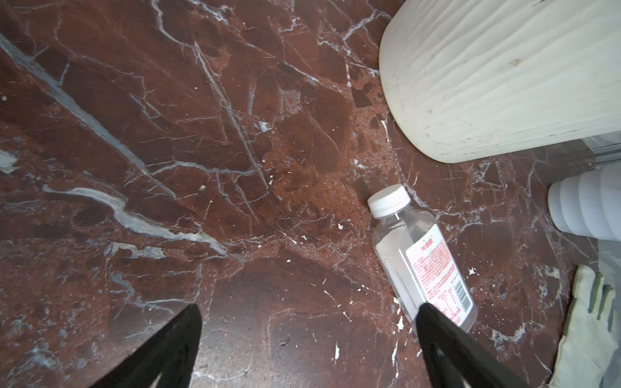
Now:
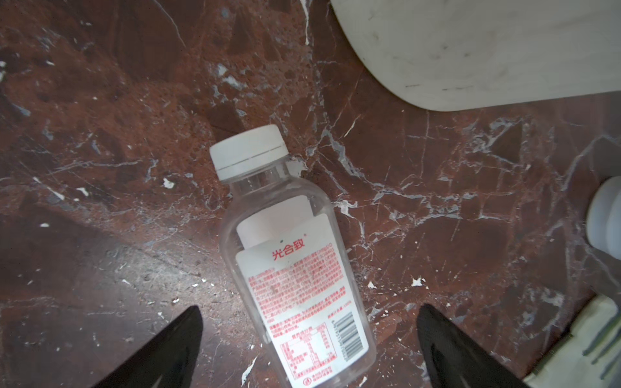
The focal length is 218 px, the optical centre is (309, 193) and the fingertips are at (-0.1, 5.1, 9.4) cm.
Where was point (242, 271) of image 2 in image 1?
[410, 260]
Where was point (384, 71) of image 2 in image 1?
[430, 149]
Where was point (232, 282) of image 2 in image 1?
[378, 284]
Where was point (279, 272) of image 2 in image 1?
[426, 258]
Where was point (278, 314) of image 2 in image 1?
[429, 283]
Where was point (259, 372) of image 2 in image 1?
[401, 353]
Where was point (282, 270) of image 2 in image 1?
[427, 256]
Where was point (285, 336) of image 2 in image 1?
[434, 298]
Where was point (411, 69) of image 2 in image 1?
[447, 147]
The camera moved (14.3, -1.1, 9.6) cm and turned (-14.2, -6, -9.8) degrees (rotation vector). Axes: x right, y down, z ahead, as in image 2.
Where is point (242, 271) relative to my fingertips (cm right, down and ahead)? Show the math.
Same point in image 1: (410, 260)
Lens distortion: small
Corrected for the turn = (410, 260) rotated by (14.2, 6, 9.8) degrees = (424, 224)
Parallax in x = 424 - 242 = 182 px
Pixels from centre = 424 - 309 = 115 px
Depth = (focal length * move right - pixels from centre * move ahead) / parallax = (218 * 14.3 - 115 * 9.6) / 182 = (3117.4 - 1104) / 182 = 2013.4 / 182 = 11.1 cm
Right of the camera ~ -3.4 cm
Down from the camera ~ 3.7 cm
From the fingertips = (right, down, depth) - fingertips = (-3.4, 3.7, 11.1) - (-0.1, 5.1, 9.4) = (-3.3, -1.4, 1.7) cm
Between the fingers? no
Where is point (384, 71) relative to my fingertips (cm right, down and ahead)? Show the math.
Same point in image 1: (430, 149)
Lens distortion: small
Corrected for the turn = (430, 149) rotated by (14.2, 6, 9.8) degrees = (485, 111)
Parallax in x = 485 - 384 = 101 px
Pixels from centre = 485 - 309 = 176 px
Depth = (focal length * move right - pixels from centre * move ahead) / parallax = (218 * 14.3 - 176 * 9.6) / 101 = (3117.4 - 1689.6) / 101 = 1427.8 / 101 = 14.1 cm
Right of the camera ~ 4.9 cm
Down from the camera ~ -7.3 cm
From the fingertips = (right, down, depth) - fingertips = (4.9, -7.3, 14.1) - (-0.1, 5.1, 9.4) = (5.0, -12.4, 4.7) cm
Between the fingers? no
